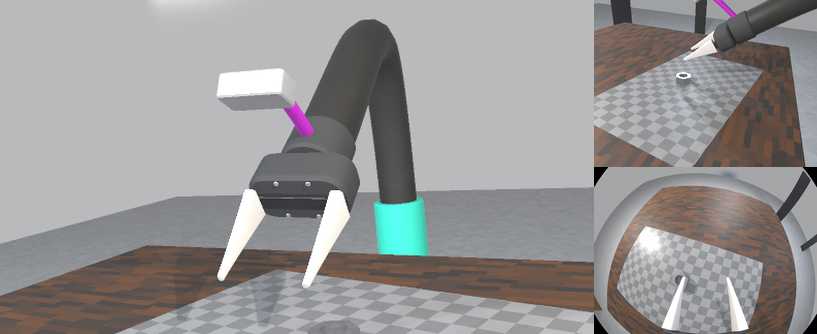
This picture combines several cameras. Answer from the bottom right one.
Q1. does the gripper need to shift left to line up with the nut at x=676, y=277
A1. yes

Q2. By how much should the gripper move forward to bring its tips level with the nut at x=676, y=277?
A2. 1.0 inches

